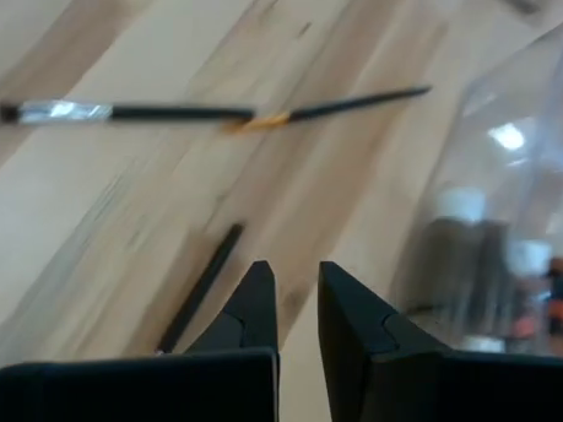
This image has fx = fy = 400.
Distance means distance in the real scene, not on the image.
<question>Checking: how far is the point at column 351, row 190 from the point at column 93, row 46? Tell me briefly.</question>
<answer>roughly 175 millimetres</answer>
<question>Can you tell how far the point at column 301, row 38 is from the camera? Tell me briefly.</question>
<answer>Around 266 millimetres.</answer>
<question>Please verify whether the lens is less than 400 millimetres from the point at column 93, row 46. Yes or no?</question>
<answer>yes</answer>
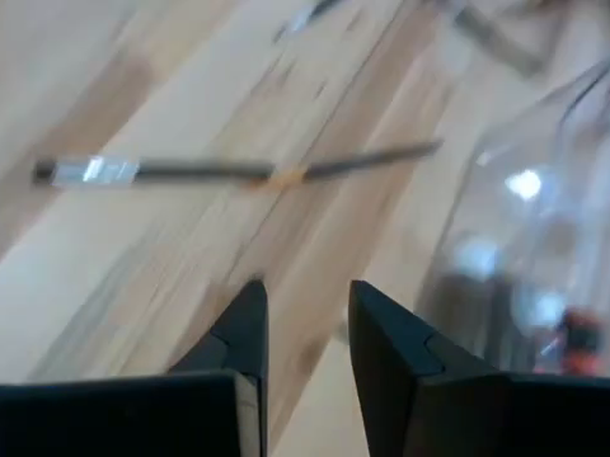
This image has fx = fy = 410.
<question>Checking: how far is the point at column 314, row 385 from the point at column 158, row 267? Tell me briefly.</question>
<answer>roughly 116 millimetres</answer>
<question>Can you tell how far the point at column 488, row 74 is from the camera? Tell me briefly.</question>
<answer>Around 387 millimetres.</answer>
<question>Please verify whether the lens is less than 500 millimetres from the point at column 308, row 430. Yes or no?</question>
<answer>yes</answer>
